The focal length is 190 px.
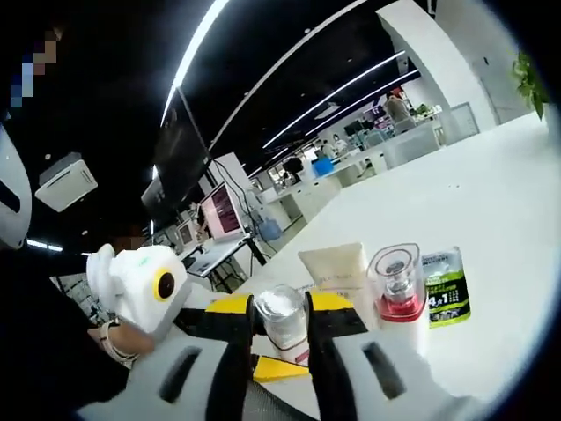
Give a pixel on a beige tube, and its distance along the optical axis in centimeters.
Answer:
(334, 266), 13.4 centimeters

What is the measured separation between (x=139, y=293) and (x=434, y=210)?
56.3 centimetres

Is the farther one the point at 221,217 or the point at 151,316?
the point at 221,217

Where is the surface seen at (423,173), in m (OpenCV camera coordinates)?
(0.609, -0.159, 0.609)

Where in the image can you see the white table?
(492, 193)

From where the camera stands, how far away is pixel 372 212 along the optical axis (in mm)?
600

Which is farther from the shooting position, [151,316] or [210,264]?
[210,264]

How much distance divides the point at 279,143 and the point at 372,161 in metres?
3.36

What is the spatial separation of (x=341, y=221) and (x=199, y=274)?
564 mm

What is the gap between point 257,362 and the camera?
110mm

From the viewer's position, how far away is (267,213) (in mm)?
3970

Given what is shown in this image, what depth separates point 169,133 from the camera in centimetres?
65.2

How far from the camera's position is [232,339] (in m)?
0.06

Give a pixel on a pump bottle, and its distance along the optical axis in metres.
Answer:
[400, 285], 0.099 metres

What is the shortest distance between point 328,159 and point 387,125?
2307mm

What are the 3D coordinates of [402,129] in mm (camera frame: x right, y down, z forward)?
(2394, -1590, 2792)

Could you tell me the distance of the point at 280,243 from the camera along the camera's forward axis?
11.137 feet

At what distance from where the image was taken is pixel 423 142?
0.83m

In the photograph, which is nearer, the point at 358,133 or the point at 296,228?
the point at 296,228

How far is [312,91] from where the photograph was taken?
11.743 feet

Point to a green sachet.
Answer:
[446,285]
